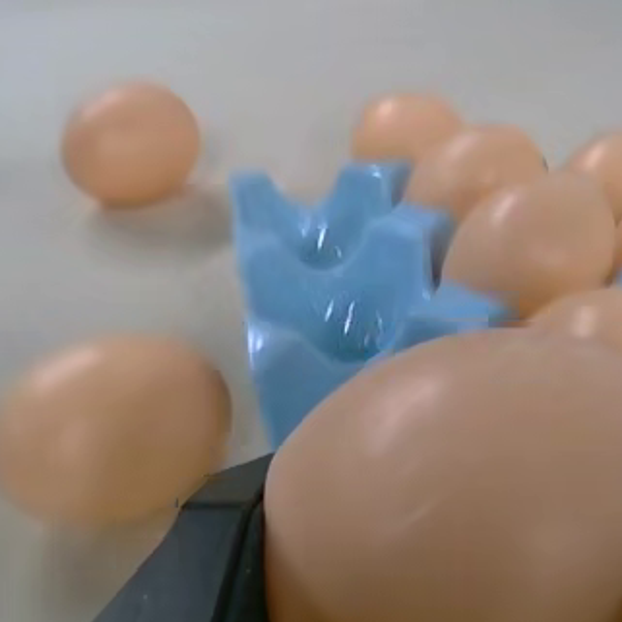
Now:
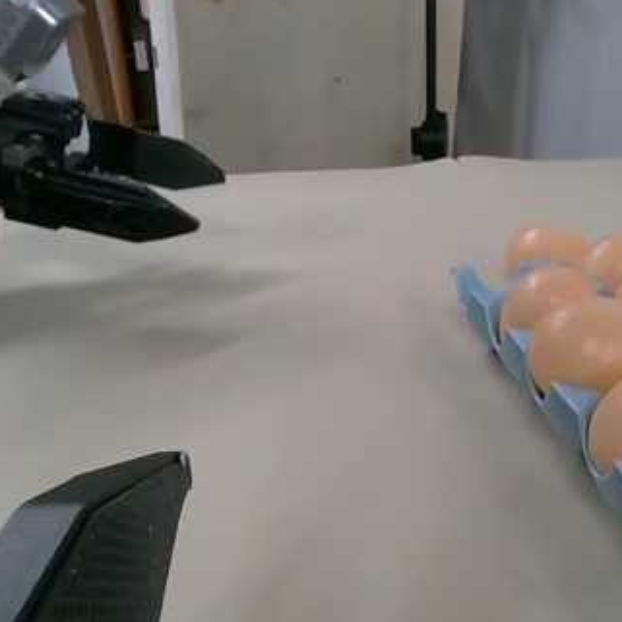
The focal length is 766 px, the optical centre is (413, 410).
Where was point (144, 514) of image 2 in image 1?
on the gripper
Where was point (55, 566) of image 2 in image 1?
on the gripper
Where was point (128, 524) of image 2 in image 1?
on the gripper
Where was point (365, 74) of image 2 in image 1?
out of view
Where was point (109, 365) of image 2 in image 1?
out of view
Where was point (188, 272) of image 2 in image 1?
out of view
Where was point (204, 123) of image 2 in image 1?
out of view
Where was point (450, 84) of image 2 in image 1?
out of view
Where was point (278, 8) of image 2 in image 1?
out of view
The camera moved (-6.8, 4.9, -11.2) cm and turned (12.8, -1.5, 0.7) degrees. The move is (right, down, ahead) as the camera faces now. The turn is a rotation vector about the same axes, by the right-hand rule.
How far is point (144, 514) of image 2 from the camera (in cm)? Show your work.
Same point in image 1: it moves with the camera, so can't triangulate
Estimated depth: about 8.8 cm
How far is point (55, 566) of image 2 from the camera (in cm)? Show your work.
Same point in image 1: it moves with the camera, so can't triangulate
Estimated depth: about 6.7 cm
